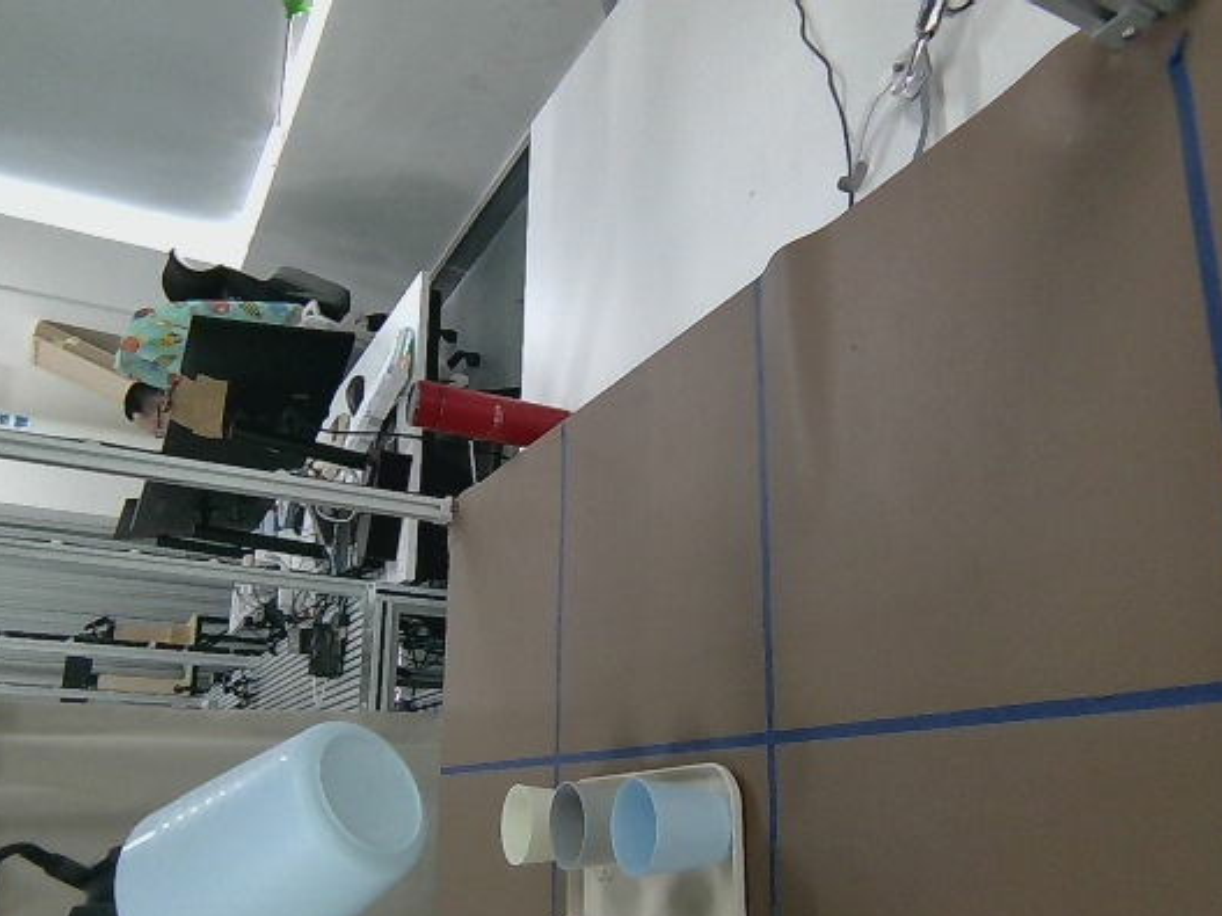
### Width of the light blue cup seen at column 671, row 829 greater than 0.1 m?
nope

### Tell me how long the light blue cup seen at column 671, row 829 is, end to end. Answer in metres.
approx. 0.10 m

